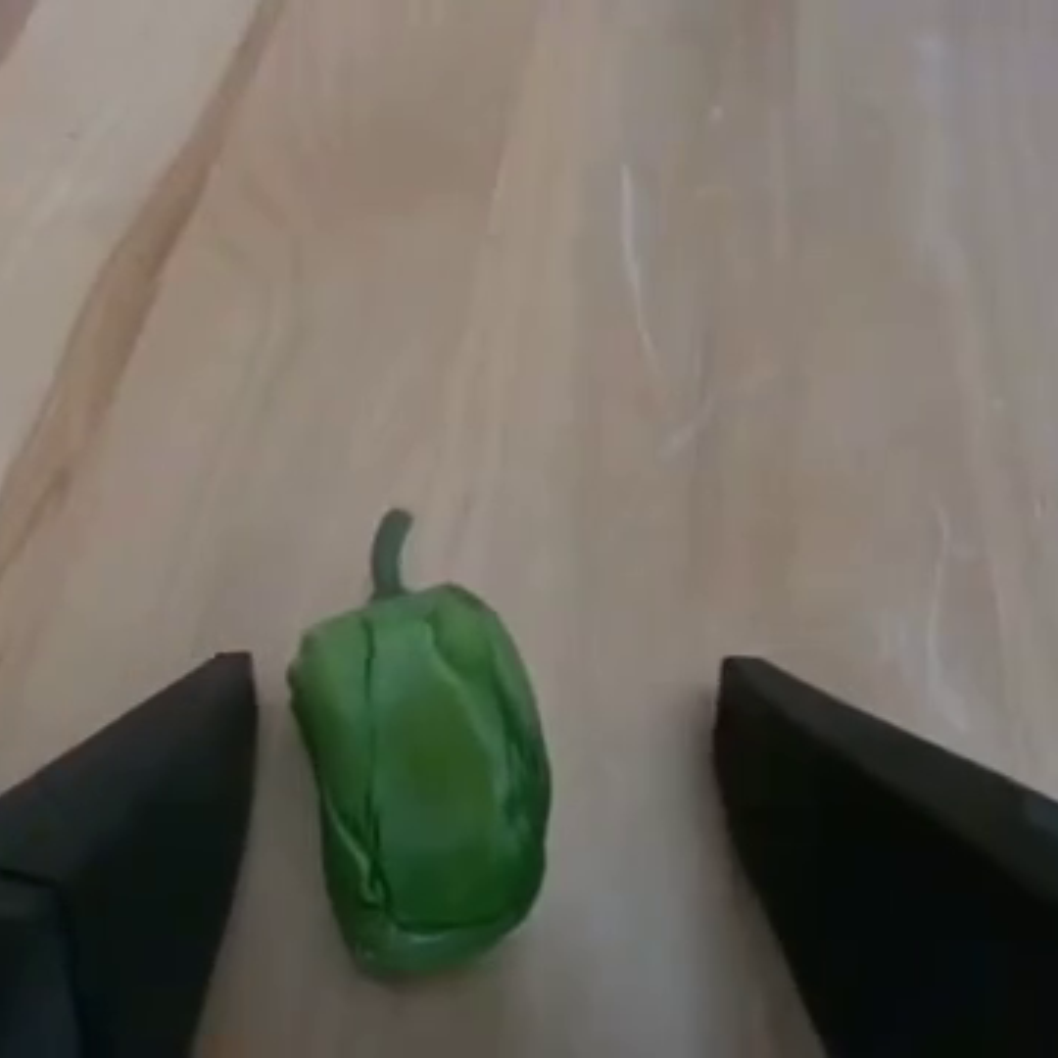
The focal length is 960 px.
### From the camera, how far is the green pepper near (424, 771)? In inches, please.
3.4 in.

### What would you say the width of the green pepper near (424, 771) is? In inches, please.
0.9 in.

